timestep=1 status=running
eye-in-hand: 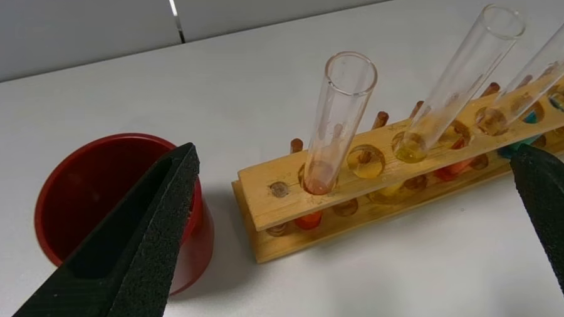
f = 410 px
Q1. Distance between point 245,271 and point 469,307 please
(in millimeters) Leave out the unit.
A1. 163

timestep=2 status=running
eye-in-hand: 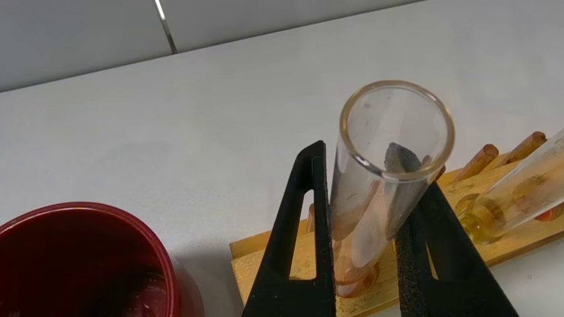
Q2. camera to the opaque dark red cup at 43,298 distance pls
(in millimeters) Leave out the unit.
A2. 190

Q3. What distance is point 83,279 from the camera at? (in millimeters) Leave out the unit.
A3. 208

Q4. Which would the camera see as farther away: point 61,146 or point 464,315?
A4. point 61,146

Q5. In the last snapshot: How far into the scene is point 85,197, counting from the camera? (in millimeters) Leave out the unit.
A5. 263

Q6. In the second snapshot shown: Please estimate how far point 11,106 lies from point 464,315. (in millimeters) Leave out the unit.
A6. 319

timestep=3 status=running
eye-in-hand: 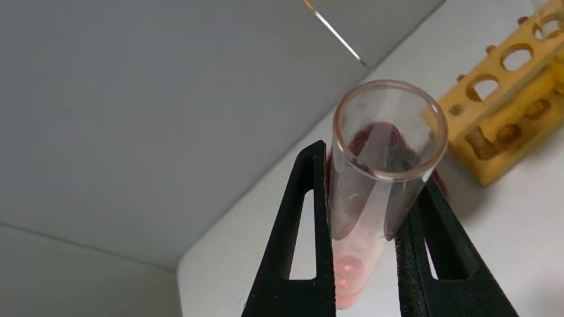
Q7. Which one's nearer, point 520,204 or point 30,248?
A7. point 520,204

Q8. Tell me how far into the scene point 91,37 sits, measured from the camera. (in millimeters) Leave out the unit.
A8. 382

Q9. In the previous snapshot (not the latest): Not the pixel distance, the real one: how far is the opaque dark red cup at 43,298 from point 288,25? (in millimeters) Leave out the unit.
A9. 243

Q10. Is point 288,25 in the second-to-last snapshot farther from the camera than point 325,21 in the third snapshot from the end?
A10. No

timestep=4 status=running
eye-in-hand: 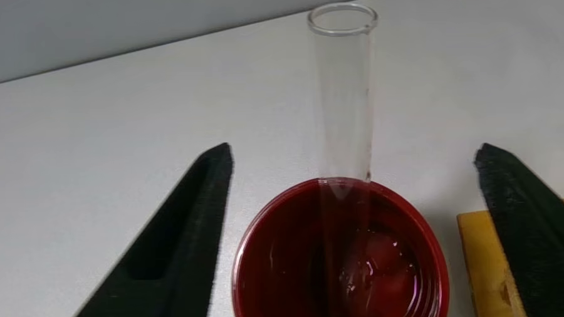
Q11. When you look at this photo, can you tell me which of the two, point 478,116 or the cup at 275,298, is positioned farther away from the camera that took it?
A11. point 478,116

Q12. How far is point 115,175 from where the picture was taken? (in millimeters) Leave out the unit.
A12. 304

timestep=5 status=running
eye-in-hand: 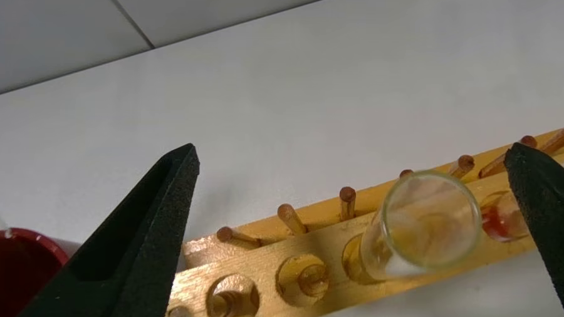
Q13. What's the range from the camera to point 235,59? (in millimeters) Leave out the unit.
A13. 313

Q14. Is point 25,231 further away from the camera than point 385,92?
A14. No

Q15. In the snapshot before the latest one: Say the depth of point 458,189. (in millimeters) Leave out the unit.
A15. 227

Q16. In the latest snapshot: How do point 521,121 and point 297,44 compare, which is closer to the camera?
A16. point 521,121

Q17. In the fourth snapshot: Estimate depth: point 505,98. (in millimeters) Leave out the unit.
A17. 232

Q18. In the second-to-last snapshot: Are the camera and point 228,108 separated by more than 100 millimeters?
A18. Yes

